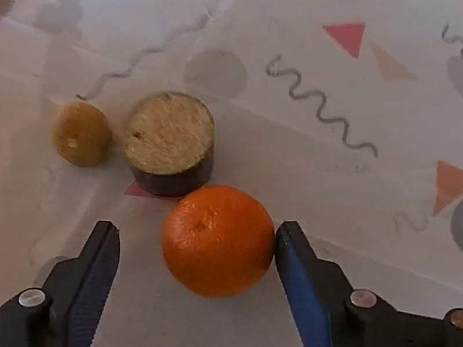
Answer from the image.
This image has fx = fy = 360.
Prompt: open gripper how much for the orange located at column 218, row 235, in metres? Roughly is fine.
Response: around 0.04 m

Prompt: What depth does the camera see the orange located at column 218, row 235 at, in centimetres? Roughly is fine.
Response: around 10 cm

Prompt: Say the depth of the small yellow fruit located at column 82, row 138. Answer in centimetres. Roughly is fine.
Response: around 14 cm

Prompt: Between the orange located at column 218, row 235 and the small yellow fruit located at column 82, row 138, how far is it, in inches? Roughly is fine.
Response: around 3 in

